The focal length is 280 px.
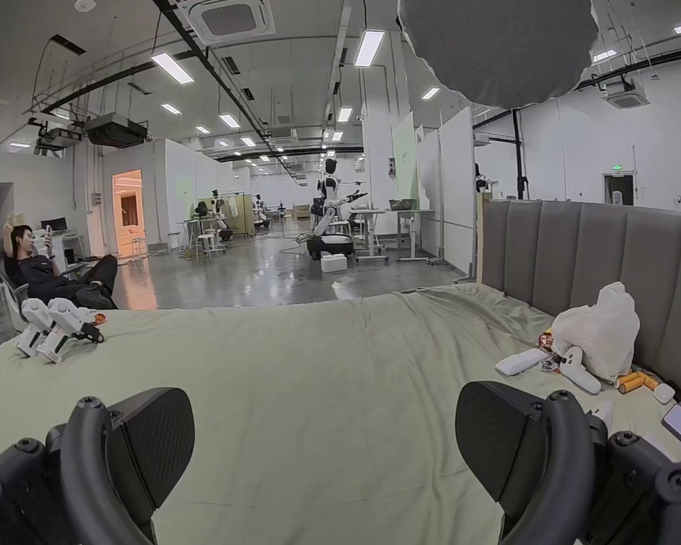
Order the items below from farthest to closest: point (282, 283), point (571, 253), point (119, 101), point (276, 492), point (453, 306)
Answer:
point (119, 101), point (282, 283), point (453, 306), point (571, 253), point (276, 492)

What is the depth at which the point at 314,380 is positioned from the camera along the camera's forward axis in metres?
0.558

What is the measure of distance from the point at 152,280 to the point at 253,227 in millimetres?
3539

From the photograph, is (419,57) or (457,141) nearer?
(419,57)

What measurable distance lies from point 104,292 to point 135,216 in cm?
637.1

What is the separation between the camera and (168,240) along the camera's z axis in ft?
19.118

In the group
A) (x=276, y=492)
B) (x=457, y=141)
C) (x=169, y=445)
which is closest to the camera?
(x=169, y=445)

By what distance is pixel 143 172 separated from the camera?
5519mm

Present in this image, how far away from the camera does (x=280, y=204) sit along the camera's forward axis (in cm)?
697.9

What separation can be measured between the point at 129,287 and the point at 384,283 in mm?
3645

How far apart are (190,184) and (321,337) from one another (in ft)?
24.535

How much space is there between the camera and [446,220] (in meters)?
3.215

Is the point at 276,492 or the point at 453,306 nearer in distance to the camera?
the point at 276,492

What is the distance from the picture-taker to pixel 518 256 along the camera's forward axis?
830mm

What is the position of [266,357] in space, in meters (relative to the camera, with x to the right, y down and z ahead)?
(-0.182, 0.212, 0.649)

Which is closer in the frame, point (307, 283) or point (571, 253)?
point (571, 253)

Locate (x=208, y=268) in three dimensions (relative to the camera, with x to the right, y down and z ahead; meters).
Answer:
(-2.174, -0.055, 4.197)

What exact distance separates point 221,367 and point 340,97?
7.265 m

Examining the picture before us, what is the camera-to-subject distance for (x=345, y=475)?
32.1 centimetres

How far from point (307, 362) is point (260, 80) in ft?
24.780

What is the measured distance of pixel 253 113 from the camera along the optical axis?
6.832 meters

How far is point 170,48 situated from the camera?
309.2 centimetres

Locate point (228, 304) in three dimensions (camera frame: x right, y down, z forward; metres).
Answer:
(-1.123, 0.329, 2.603)
